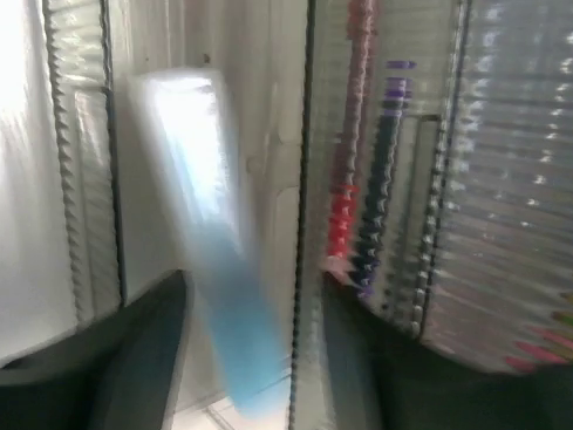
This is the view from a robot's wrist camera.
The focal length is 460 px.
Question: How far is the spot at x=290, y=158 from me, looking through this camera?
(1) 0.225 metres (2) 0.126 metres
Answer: 1

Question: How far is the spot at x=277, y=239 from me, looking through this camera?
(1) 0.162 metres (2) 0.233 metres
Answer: 2

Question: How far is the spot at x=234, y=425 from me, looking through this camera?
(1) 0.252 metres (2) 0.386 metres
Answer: 1

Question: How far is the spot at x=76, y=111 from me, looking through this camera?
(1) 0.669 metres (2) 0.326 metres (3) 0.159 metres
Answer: 3

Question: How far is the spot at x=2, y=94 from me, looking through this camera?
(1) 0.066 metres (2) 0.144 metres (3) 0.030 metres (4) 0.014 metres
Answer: 2

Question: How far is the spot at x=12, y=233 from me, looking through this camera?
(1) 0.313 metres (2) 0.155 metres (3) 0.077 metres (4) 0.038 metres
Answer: 2

